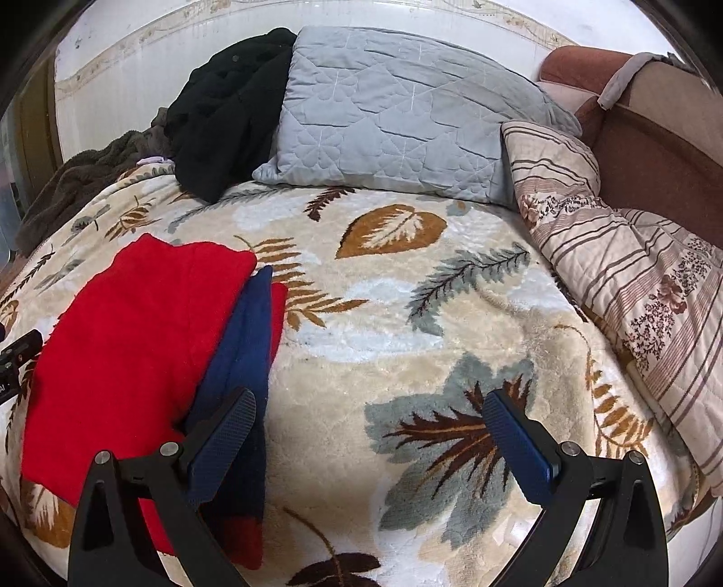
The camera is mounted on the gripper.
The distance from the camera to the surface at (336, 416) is 0.178 m.
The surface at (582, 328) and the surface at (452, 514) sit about 0.198 m from each other.
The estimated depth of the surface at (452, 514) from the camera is 0.129 m.
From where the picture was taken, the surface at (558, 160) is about 0.355 m away.
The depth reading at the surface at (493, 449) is 0.157 m.
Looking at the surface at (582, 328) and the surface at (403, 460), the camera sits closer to the surface at (403, 460).
